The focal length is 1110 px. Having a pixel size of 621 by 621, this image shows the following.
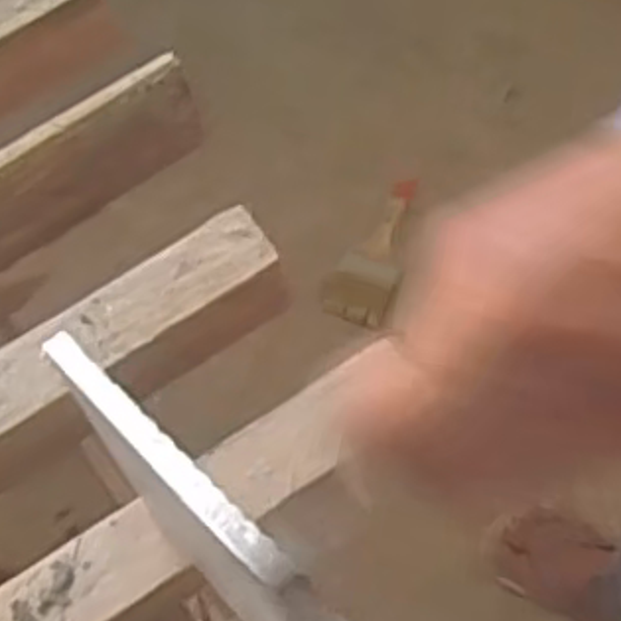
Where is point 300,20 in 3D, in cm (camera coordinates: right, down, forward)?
(-1.2, -38.1, 144.5)

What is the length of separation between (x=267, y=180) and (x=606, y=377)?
3.677 feet

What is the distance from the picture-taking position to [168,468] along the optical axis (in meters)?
0.33

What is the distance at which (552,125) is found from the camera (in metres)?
1.50

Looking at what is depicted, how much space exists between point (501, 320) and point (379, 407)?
0.119 feet

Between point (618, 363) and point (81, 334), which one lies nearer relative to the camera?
point (618, 363)

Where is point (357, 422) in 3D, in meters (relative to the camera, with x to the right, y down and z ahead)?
(0.012, 0.027, 0.271)

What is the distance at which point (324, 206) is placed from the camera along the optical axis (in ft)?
4.49

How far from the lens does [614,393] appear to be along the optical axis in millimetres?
263

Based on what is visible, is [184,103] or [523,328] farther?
[184,103]

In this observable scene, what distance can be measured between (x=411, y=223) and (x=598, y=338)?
1.12 meters

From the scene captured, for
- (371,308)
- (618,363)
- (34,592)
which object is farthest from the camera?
(371,308)

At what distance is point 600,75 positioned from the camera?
4.942 ft

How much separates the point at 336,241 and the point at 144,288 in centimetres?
88.5

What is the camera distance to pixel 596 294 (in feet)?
0.87

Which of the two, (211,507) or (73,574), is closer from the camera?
(211,507)

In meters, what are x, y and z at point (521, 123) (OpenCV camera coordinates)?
(0.288, -0.255, 1.488)

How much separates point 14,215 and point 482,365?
30.9 cm

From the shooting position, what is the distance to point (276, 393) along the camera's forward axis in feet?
4.32

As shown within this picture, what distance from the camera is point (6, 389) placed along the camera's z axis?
0.47 m

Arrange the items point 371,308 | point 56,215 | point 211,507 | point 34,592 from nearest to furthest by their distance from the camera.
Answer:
point 211,507 < point 34,592 < point 56,215 < point 371,308

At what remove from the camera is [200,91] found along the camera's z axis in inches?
54.61
